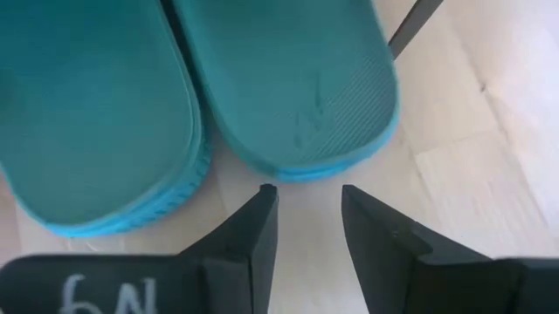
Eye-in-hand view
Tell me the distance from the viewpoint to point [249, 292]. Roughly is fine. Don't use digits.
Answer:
Seven centimetres.
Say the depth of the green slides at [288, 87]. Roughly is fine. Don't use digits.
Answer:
Twelve centimetres.
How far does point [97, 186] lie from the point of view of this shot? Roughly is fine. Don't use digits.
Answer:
Eleven centimetres.
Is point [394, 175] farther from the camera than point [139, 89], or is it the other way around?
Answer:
Point [394, 175].
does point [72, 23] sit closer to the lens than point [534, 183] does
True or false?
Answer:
True.
